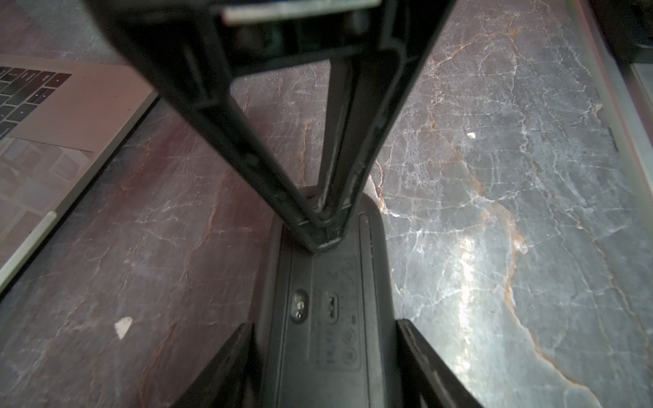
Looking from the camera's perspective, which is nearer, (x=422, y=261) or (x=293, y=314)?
(x=293, y=314)

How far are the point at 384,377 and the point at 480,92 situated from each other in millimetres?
176

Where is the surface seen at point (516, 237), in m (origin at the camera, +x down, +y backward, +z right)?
(0.016, -0.113, 0.094)

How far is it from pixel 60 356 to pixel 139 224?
64mm

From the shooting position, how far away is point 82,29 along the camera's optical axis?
10.23 inches

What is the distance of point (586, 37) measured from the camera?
6.90 inches

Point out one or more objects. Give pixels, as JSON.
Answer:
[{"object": "mouse", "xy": [374, 282]}]

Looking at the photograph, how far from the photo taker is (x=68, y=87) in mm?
200

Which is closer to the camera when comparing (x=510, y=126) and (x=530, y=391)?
(x=530, y=391)

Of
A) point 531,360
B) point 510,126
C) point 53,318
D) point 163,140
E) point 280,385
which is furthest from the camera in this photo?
point 163,140

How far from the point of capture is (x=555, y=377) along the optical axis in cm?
8.8

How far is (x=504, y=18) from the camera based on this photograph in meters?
0.196

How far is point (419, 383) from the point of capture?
63 mm

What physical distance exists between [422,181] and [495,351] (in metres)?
0.079

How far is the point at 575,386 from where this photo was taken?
86 mm

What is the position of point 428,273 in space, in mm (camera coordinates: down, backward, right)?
(32, -108, 49)

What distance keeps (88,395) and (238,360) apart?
88 mm

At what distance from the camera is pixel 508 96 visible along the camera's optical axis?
0.508ft
